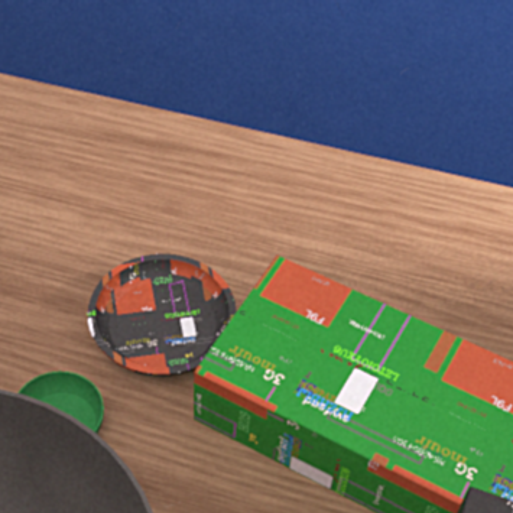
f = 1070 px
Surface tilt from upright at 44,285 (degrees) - 90°
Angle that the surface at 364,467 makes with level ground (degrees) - 90°
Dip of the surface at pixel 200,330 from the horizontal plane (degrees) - 0°
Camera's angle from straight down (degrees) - 39°
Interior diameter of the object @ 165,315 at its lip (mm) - 90 millimetres
